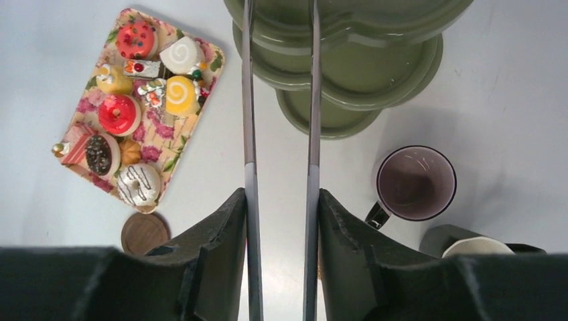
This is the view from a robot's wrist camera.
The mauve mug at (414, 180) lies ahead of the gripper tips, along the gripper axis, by 15.3 cm.
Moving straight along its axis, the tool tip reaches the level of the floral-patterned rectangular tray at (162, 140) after 24.7 cm.
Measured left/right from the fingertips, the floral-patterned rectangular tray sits 20.4 cm left.
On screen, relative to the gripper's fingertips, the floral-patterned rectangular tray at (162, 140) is higher.
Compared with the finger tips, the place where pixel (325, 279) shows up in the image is lower.
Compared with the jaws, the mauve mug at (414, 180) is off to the right.
